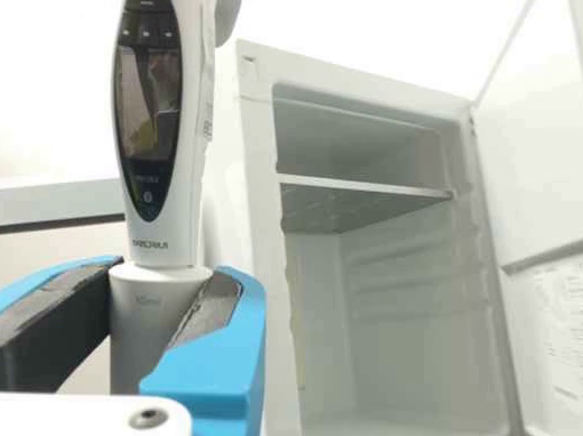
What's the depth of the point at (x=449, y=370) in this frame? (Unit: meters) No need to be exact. 0.59 meters, roughly.
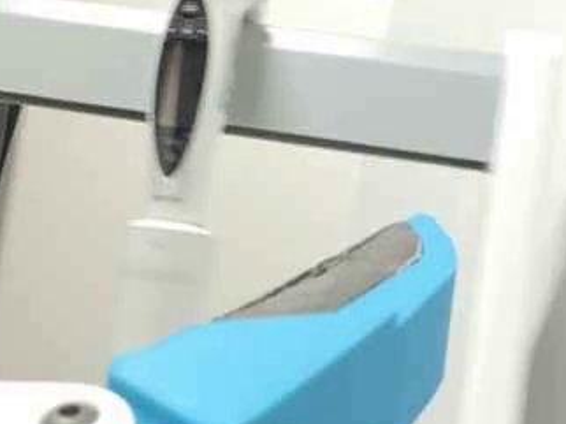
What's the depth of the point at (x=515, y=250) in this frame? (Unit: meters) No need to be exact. 0.30 meters, roughly.
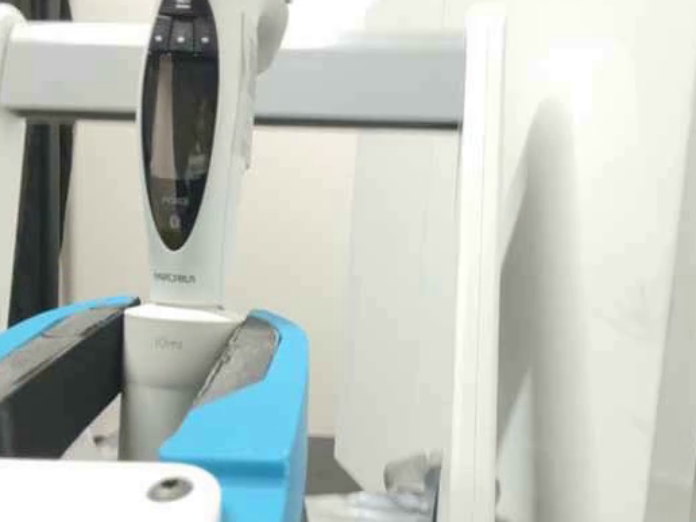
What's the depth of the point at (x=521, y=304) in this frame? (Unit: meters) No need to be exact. 0.34 meters, roughly.
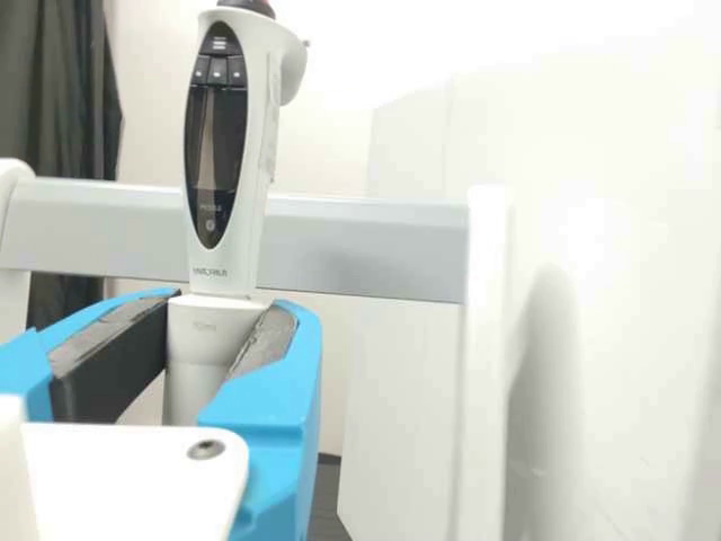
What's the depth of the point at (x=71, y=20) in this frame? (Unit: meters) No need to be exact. 1.03 meters, roughly.
